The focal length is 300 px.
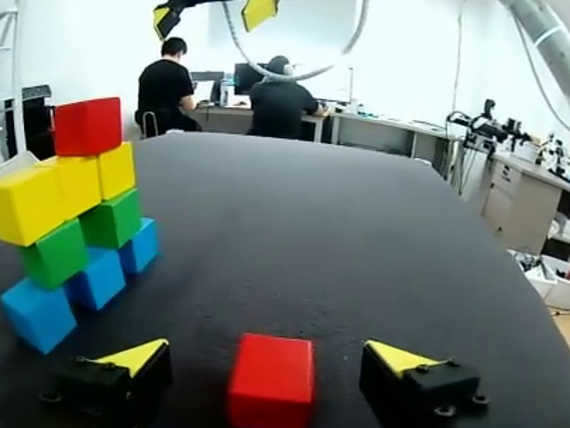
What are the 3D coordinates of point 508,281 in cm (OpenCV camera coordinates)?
(21.2, 5.8, 21.6)

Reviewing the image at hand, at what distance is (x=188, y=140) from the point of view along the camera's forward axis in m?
0.66

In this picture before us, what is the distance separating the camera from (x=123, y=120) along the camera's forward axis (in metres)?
2.43

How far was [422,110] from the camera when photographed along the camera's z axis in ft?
8.37

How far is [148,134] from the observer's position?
2.11 meters

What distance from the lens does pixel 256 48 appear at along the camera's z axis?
271.4cm

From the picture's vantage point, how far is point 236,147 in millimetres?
596

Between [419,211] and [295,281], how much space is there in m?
0.23

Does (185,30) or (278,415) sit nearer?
(278,415)

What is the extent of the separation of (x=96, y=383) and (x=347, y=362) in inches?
4.72

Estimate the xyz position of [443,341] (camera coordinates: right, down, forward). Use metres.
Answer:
(0.099, 0.075, 0.152)

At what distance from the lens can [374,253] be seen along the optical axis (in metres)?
0.25

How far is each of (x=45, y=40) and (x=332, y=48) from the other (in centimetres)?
248.7

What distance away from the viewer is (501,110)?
2.21 m

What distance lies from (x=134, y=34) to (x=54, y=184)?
3.04 metres

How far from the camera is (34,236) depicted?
0.329ft

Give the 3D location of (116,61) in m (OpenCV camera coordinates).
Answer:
(-1.477, -1.412, 2.109)

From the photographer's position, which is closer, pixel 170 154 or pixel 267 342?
pixel 267 342

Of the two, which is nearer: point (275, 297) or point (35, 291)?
point (35, 291)

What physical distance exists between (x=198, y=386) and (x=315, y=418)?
5.5 centimetres

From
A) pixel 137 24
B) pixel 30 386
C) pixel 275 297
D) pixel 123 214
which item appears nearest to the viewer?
pixel 30 386

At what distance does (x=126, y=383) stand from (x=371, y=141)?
2876 millimetres

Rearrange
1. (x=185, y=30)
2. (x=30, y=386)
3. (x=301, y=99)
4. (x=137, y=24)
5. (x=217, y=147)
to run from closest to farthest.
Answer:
(x=30, y=386) → (x=217, y=147) → (x=301, y=99) → (x=137, y=24) → (x=185, y=30)
